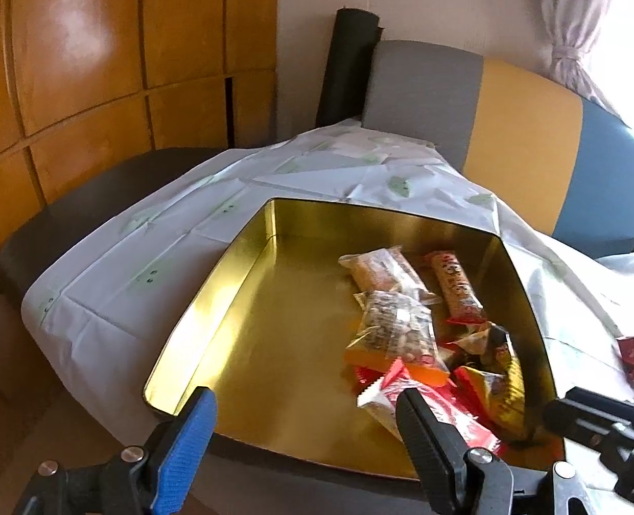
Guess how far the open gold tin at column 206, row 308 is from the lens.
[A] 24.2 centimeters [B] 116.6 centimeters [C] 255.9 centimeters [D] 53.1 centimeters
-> [A]
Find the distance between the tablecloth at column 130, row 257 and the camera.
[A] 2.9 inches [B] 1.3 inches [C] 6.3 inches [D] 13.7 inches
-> [D]
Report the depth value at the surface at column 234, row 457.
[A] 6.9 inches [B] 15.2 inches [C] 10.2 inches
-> [A]
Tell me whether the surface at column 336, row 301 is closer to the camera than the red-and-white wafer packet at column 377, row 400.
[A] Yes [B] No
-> [B]
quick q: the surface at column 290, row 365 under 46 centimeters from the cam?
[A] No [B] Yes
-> [B]
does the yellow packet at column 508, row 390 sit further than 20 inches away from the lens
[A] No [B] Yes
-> [A]
